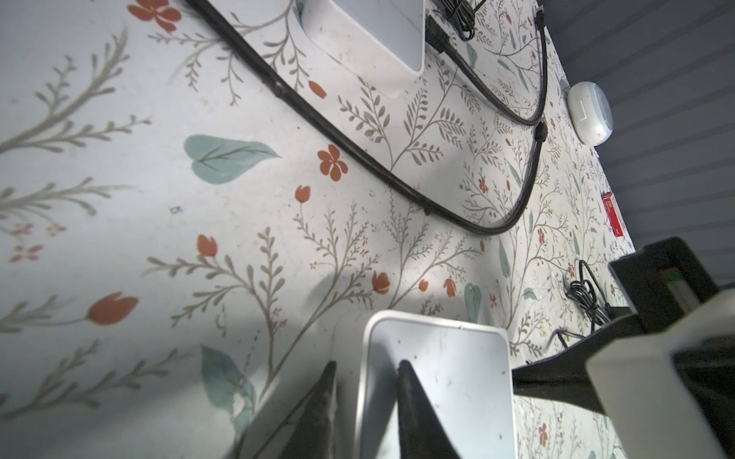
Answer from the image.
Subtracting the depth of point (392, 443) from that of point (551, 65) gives 36.0cm.
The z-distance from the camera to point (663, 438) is 6.4cm.
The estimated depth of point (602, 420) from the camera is 26.4cm.
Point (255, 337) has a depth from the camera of 9.2cm.
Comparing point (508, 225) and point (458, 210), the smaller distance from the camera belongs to point (458, 210).
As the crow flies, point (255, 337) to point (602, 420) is 36.0cm.
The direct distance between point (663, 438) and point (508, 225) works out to 16.4cm.
